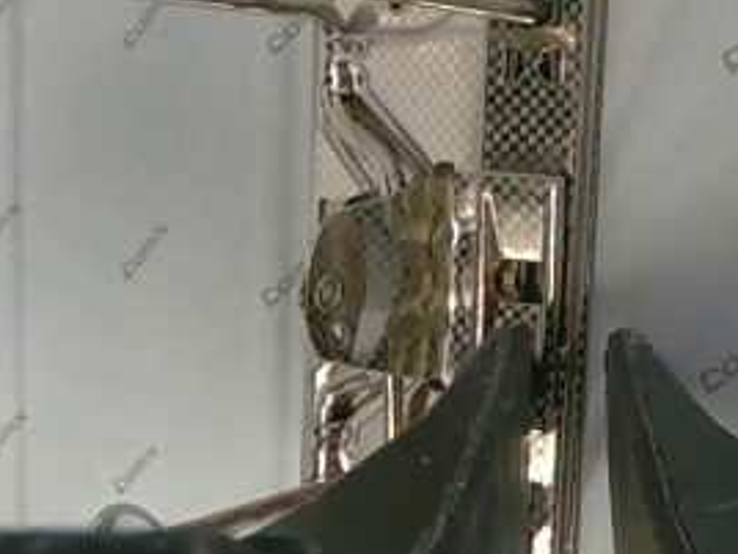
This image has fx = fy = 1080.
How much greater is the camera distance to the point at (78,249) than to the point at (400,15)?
~69 mm
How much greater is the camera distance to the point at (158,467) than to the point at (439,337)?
~70 mm
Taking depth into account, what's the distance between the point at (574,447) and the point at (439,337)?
~25 mm
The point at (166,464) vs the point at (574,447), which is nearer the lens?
the point at (574,447)
